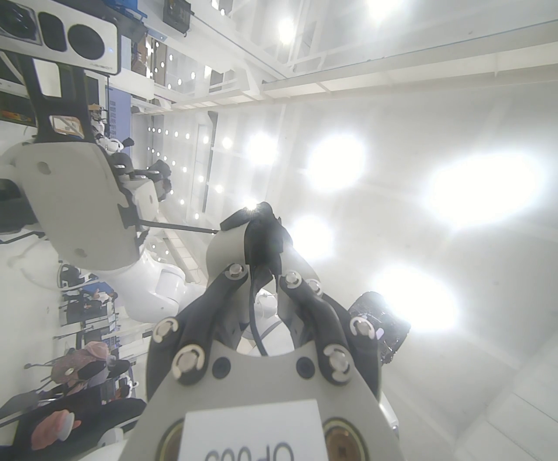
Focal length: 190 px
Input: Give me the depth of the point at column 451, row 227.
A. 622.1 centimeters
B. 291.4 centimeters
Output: B. 291.4 centimeters
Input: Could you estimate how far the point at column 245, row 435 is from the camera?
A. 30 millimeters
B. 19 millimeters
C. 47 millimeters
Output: C. 47 millimeters
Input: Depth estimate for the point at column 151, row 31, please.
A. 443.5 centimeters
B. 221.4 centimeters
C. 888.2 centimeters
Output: A. 443.5 centimeters
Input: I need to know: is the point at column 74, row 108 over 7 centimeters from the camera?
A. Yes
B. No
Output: A. Yes
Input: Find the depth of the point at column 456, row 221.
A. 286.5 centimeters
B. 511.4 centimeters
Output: A. 286.5 centimeters
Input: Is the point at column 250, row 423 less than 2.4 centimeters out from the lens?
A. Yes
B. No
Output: B. No
